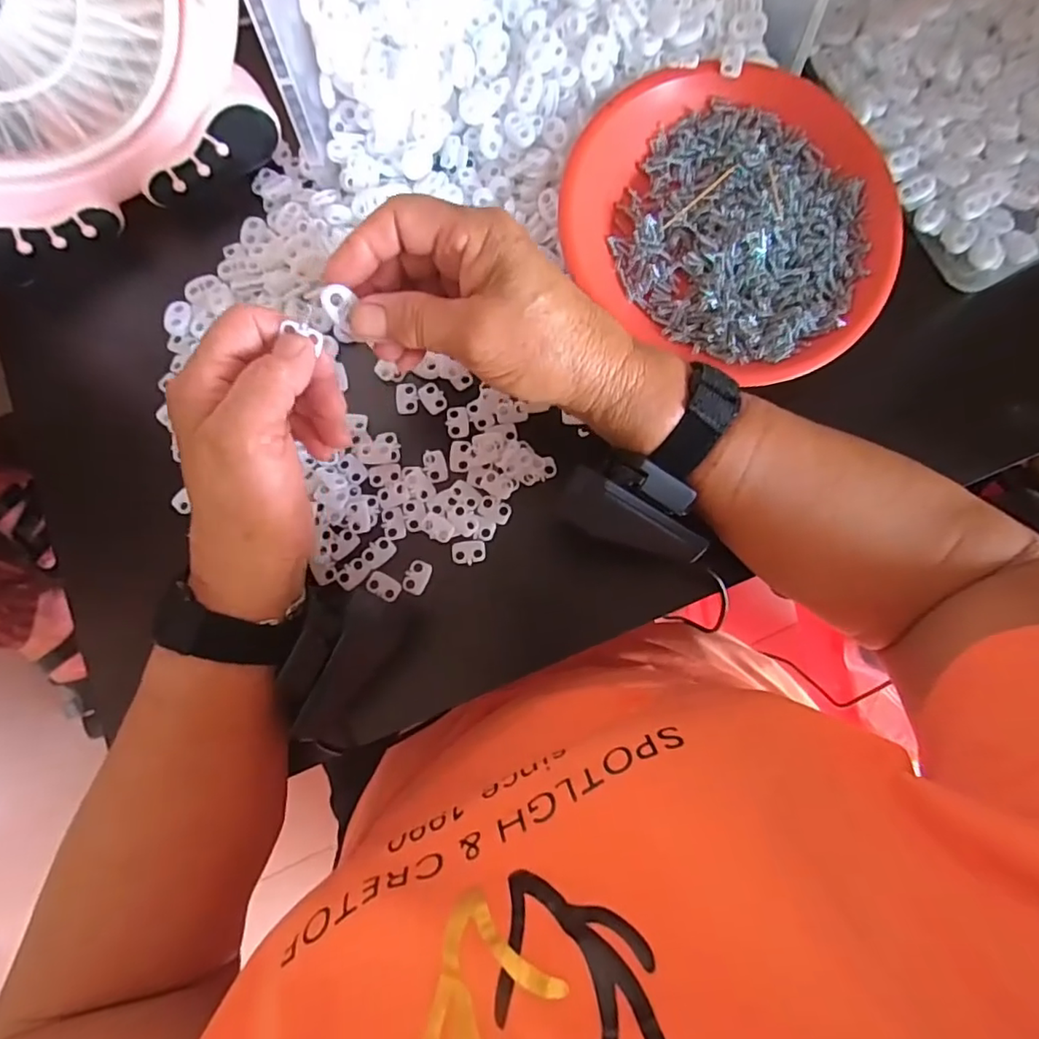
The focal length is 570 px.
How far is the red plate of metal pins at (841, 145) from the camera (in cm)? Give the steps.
Opposite edges: (558, 229), (904, 229)
Physical size ≈ 20.6 cm
Apparent size = 904 − 558 = 346 px
Distance = focal length × physical size ÷ apparent size = 570 × 20.6 ÷ 346 = 33.9 cm
